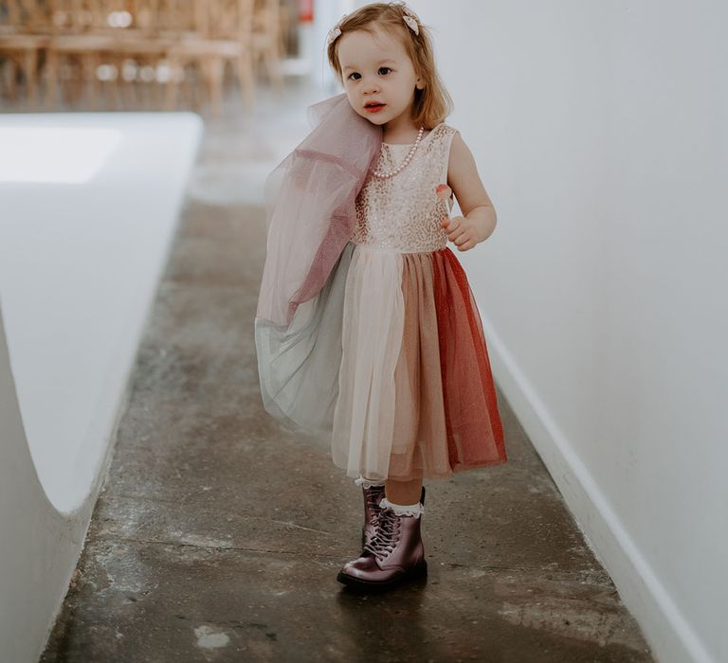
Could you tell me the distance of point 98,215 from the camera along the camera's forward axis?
178 inches

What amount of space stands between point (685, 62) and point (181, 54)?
8.15 m

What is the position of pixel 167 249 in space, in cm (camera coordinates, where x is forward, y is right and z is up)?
(441, -88, 37)

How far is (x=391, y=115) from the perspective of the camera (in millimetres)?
1661

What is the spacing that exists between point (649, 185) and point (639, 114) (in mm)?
142

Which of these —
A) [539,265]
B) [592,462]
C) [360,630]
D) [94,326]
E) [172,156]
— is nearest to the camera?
[360,630]

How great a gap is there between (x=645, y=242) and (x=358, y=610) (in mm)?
820

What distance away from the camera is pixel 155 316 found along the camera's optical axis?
139 inches

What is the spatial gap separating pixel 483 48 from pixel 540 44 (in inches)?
26.4

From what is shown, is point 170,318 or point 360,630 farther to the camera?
point 170,318

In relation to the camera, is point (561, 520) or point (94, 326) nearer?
point (561, 520)

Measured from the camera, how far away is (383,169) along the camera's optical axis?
5.57 ft

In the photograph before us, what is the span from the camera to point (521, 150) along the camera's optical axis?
2594 mm

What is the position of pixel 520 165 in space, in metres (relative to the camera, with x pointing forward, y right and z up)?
(2.61, 0.41, 0.44)

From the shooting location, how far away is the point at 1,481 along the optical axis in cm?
146

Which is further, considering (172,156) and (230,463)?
(172,156)

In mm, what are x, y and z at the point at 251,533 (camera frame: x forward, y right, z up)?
(2033, -231, -416)

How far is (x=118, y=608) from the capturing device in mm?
1753

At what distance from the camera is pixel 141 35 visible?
9.34 m

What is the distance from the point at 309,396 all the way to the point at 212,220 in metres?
3.33

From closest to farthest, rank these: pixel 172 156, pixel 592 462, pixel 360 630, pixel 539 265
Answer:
pixel 360 630, pixel 592 462, pixel 539 265, pixel 172 156

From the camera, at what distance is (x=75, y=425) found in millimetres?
2418

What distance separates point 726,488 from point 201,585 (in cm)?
95
